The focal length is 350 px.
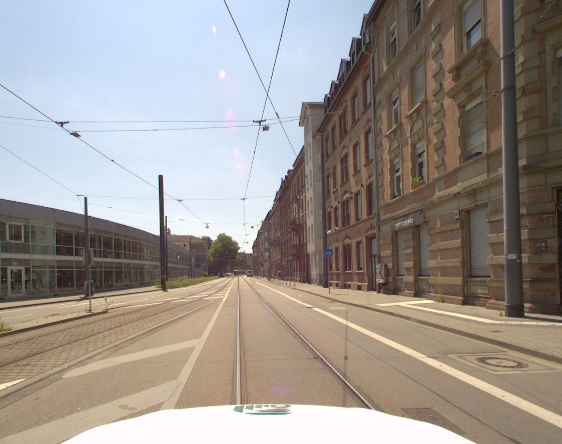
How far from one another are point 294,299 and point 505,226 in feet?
37.6

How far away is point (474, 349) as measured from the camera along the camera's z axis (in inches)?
260

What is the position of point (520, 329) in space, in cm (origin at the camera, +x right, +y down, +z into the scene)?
(526, 236, 788)

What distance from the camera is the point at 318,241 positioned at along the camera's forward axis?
34.7 m

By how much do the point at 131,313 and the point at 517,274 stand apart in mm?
12734

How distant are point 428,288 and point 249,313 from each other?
817cm

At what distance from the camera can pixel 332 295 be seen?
20.8m

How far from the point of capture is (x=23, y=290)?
24.7 m

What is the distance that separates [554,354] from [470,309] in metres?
5.47

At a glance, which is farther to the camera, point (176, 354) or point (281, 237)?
point (281, 237)

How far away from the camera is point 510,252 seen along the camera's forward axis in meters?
9.64

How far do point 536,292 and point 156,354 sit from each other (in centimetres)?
1003

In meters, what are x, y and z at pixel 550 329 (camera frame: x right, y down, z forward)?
(5.72, 2.29, 7.66)

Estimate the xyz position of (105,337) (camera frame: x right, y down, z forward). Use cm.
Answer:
(-425, 274, 795)

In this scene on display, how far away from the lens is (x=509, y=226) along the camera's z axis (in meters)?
9.77

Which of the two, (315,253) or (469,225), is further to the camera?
(315,253)

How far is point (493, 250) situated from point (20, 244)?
96.7 feet

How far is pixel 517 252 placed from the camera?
31.5 feet

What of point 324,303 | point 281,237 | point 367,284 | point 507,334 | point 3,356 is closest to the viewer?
point 3,356

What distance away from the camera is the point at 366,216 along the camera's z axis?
22640 millimetres

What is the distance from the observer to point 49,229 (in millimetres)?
28068

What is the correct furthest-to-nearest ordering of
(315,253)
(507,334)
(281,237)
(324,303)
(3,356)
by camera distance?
(281,237) > (315,253) > (324,303) > (507,334) > (3,356)

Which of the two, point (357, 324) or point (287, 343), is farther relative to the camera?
point (357, 324)
